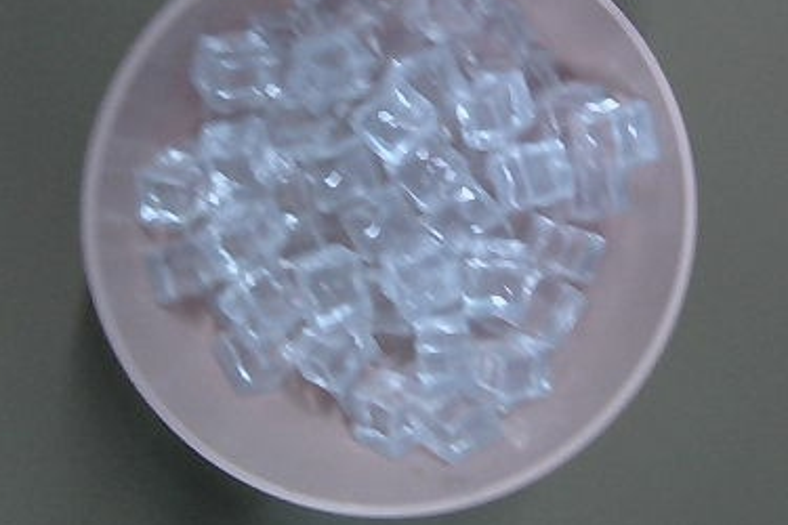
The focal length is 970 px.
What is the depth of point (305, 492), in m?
0.321
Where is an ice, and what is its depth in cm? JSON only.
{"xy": [528, 175], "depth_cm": 35.6}
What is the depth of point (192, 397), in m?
0.331
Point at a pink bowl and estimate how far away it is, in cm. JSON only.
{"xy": [284, 444], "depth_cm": 34.7}
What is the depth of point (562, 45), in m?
0.357
